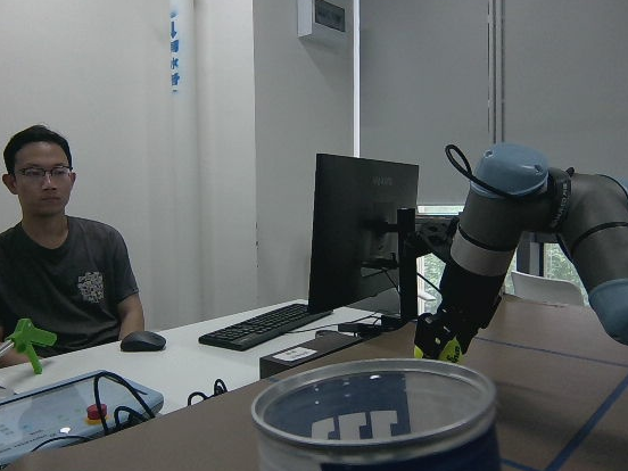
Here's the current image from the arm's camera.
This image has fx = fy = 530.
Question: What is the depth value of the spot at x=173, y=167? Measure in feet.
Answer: 8.3 feet.

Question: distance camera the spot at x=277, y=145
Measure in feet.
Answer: 8.1 feet.

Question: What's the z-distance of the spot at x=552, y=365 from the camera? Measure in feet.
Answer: 2.7 feet.

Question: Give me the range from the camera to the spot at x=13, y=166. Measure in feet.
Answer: 4.8 feet.

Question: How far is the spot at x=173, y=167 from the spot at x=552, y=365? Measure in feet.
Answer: 6.8 feet.

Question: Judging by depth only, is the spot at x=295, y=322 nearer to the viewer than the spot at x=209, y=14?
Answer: Yes.

